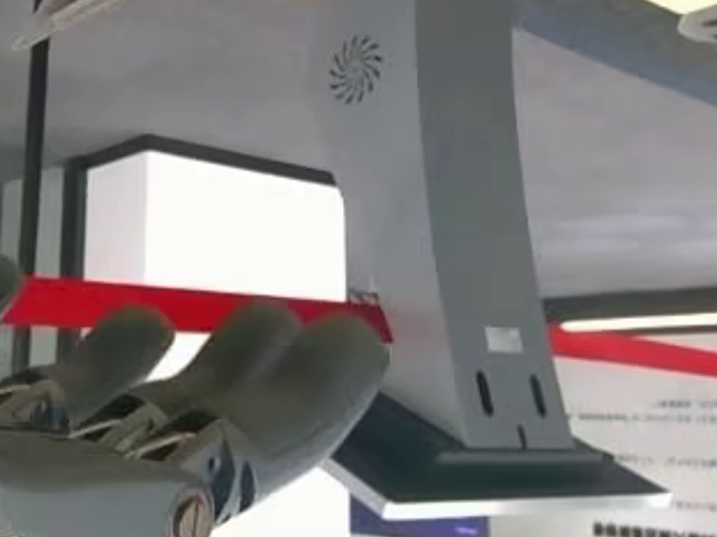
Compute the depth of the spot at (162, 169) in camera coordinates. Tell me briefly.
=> 11.2 ft.
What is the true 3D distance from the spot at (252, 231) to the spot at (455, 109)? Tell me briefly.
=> Straight line: 8.2 ft.
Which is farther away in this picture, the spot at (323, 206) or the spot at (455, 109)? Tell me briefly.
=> The more distant is the spot at (323, 206).
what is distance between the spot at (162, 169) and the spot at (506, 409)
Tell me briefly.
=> Around 8.0 ft.
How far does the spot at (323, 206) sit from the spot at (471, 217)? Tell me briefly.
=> That's roughly 8.9 ft.
